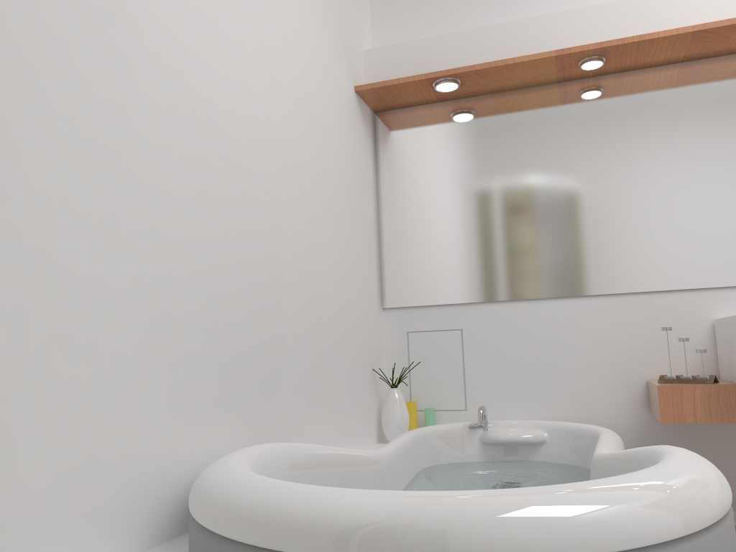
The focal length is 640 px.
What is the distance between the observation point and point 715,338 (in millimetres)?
2356

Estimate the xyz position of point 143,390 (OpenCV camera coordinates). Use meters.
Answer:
(-0.44, 0.22, 1.24)

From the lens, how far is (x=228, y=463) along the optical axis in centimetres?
119

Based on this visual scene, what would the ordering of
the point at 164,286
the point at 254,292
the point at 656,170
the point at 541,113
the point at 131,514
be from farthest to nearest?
the point at 541,113, the point at 656,170, the point at 254,292, the point at 164,286, the point at 131,514

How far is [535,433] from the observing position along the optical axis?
2.36 metres

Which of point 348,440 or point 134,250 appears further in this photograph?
point 348,440

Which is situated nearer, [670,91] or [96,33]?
[96,33]

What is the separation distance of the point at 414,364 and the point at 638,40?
1506 mm

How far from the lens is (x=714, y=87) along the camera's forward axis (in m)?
2.44

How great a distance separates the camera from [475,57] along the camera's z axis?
2620 millimetres

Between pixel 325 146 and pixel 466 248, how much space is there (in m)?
0.77

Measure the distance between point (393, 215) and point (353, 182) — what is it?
0.33 m

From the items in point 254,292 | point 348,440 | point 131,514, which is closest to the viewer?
point 131,514

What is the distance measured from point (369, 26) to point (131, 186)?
77.9 inches

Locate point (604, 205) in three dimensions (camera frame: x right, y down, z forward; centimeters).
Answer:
(93, -28, 252)

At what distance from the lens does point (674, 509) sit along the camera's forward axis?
2.87ft

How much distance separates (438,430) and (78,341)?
5.18ft

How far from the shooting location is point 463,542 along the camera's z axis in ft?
2.61

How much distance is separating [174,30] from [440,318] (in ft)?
5.36

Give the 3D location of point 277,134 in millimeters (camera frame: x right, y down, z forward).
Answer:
(-269, -422, 1904)

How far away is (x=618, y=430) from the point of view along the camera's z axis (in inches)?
95.7

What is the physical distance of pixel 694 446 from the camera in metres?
2.34

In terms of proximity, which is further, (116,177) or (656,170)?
(656,170)
